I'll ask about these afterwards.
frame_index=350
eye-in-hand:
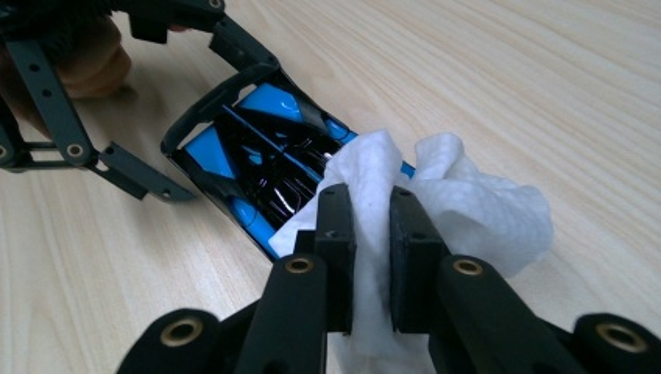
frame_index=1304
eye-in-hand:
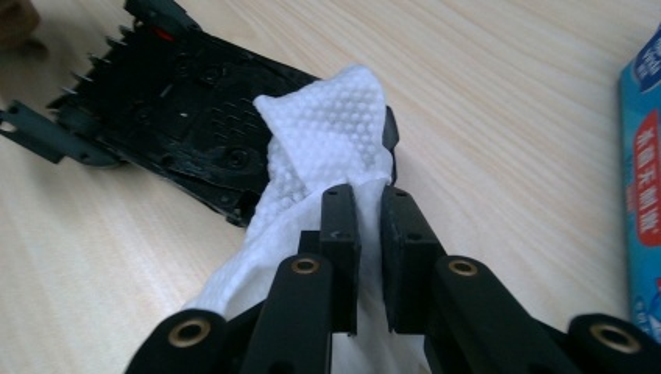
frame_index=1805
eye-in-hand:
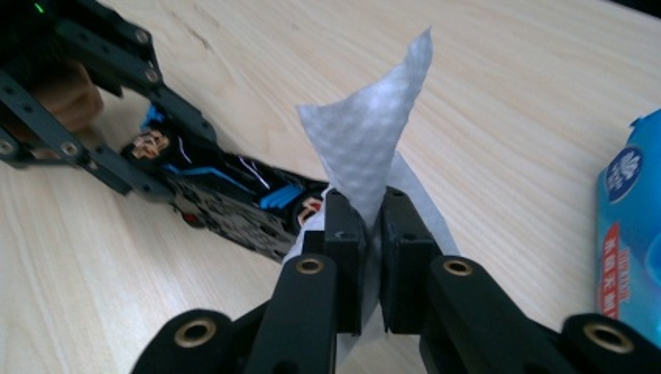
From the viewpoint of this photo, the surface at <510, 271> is 18.1cm away.
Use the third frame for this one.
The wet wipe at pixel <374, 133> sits 8.4cm from the camera.
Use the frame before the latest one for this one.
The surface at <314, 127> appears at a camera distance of 10.6cm.
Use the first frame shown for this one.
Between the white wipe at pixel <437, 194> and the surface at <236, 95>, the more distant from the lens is the surface at <236, 95>.
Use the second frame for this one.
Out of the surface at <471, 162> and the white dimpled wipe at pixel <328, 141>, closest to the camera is the white dimpled wipe at pixel <328, 141>.
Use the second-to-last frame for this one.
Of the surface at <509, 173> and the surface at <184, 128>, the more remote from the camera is the surface at <509, 173>.
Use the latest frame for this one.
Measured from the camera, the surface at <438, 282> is 6.4cm away.
